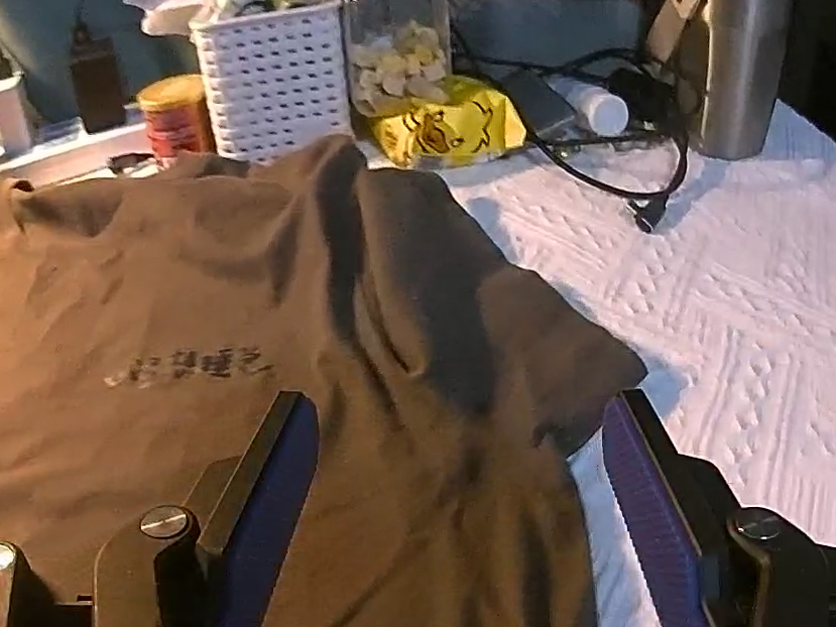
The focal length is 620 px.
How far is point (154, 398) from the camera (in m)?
0.244
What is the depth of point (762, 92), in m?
0.390
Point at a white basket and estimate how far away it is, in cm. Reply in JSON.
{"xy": [274, 69], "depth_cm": 38.1}
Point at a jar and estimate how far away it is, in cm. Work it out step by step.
Location: (397, 9)
Edge pixels: (345, 32), (449, 23)
Size in pixels = sqrt((449 - 345)^2 + (32 - 23)^2) = 104 px
Real size ≈ 6.8 cm
Depth = focal length * real size / size in pixels = 620 * 6.8 / 104 = 40.5 cm
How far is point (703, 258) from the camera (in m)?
0.326
